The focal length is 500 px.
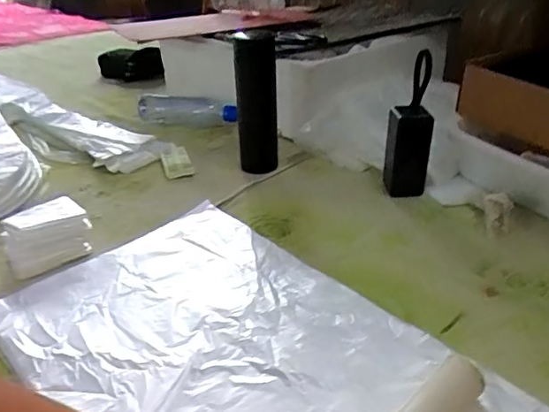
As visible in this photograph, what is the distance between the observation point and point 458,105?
2.641 ft

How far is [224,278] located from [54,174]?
17.61 inches

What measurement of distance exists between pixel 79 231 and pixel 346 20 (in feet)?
2.606

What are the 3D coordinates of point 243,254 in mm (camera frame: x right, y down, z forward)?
(-38, 60, 628)

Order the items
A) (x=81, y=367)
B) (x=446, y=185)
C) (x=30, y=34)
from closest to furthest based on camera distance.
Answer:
(x=81, y=367) → (x=446, y=185) → (x=30, y=34)

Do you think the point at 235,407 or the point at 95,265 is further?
the point at 95,265

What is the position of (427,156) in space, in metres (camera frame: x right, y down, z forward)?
(0.228, -0.075, 0.740)

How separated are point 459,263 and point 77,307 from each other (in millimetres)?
443

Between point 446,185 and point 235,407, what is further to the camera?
point 446,185

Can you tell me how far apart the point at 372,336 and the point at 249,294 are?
0.471ft

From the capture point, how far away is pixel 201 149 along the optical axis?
1.001 meters

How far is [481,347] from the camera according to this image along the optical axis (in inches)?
20.05

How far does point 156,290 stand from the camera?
22.86 inches

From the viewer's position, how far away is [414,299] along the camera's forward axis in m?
0.567

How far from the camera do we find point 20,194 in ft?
2.587

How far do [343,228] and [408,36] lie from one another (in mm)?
451

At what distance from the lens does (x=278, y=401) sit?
0.446 meters

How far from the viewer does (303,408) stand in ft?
1.433

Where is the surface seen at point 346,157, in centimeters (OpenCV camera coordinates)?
(12.5, -8.3, 86.1)

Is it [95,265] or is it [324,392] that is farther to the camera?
[95,265]

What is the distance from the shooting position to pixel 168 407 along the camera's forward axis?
0.444 m

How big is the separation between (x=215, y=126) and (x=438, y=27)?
1.660 feet

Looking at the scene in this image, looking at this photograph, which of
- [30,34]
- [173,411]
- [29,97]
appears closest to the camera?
[173,411]
